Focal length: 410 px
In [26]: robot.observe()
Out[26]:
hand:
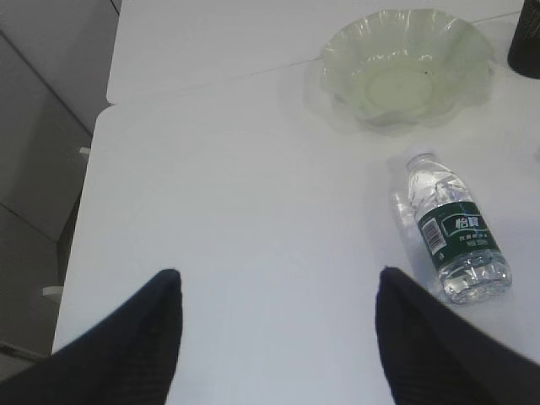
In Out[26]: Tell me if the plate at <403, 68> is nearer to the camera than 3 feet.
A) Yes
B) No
A) Yes
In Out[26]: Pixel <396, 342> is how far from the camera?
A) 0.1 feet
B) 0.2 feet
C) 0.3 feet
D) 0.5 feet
C) 0.3 feet
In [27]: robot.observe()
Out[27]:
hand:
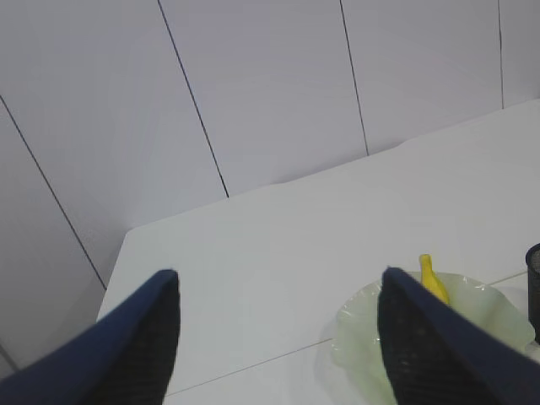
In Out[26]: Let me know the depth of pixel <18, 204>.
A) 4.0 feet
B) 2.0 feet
A) 4.0 feet
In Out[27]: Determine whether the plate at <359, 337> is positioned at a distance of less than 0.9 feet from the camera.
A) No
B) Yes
A) No
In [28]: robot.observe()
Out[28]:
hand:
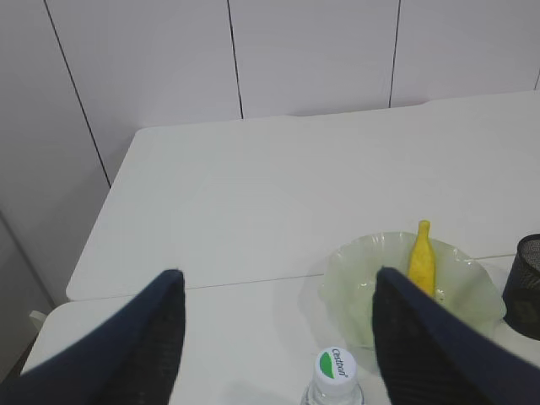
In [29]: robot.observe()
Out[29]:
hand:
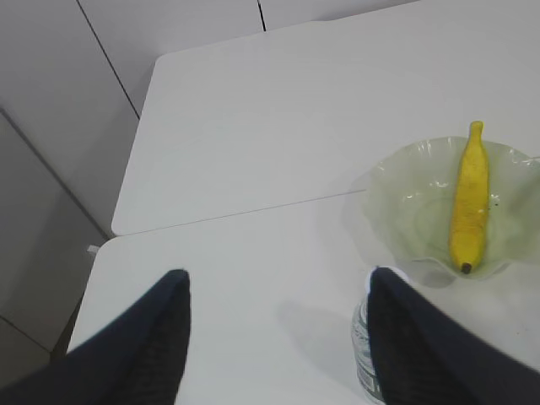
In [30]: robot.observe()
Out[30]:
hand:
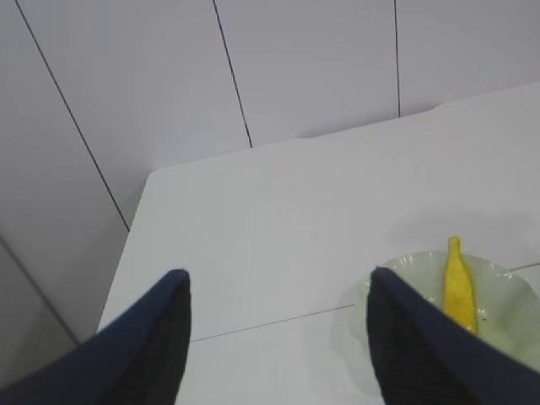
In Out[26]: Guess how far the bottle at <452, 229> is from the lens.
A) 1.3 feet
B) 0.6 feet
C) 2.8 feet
A) 1.3 feet
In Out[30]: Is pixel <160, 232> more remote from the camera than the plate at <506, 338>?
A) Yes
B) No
A) Yes
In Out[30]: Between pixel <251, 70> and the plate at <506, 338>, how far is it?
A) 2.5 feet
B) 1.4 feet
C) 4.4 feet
A) 2.5 feet
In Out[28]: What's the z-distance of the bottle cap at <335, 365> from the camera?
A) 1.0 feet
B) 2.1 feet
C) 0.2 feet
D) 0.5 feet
A) 1.0 feet
